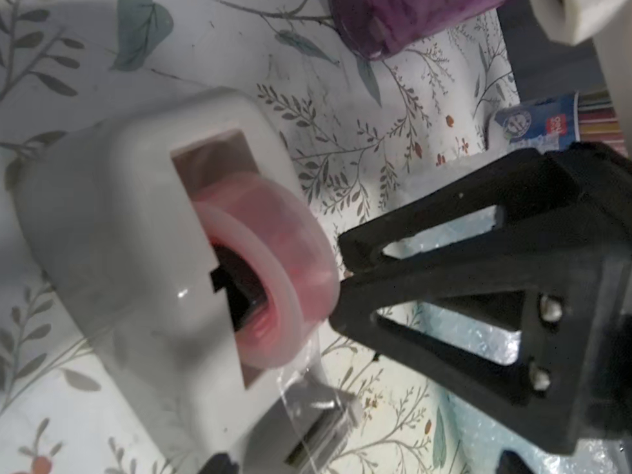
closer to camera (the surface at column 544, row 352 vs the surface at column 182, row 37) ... the surface at column 544, row 352
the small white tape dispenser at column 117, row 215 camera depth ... 4 in
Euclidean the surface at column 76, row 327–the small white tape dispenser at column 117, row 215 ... 2 in
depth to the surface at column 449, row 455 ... 10 in
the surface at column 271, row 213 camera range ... 4 in
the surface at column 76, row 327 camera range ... 5 in
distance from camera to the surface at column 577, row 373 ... 4 in
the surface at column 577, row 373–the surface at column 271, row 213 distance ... 3 in
